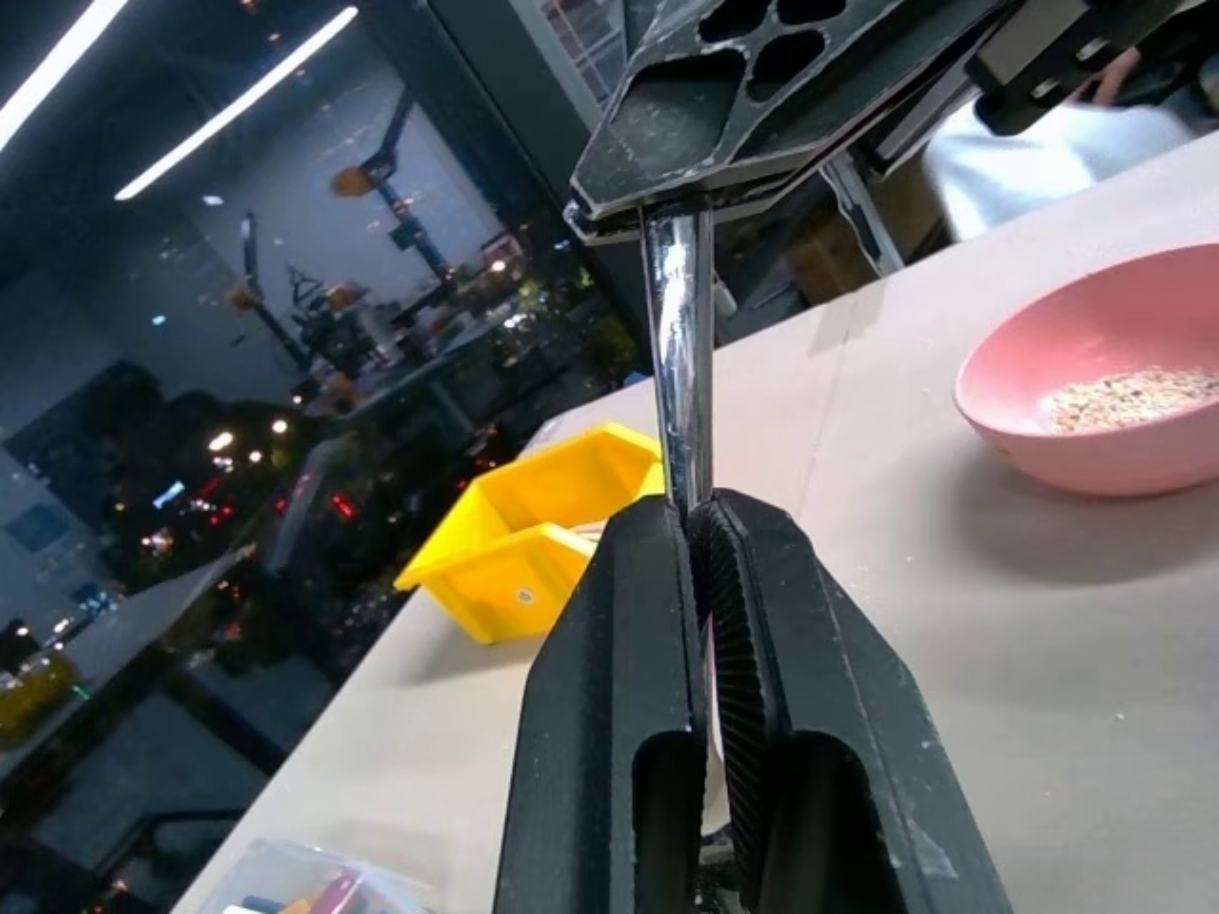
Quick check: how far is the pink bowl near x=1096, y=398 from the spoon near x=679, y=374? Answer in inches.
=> About 12.0in.
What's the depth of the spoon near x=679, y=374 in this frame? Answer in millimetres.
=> It's about 98mm away.
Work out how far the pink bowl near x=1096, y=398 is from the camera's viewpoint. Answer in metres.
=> 0.326m, roughly.
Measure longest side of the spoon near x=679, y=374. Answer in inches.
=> Roughly 1.5in at its longest.
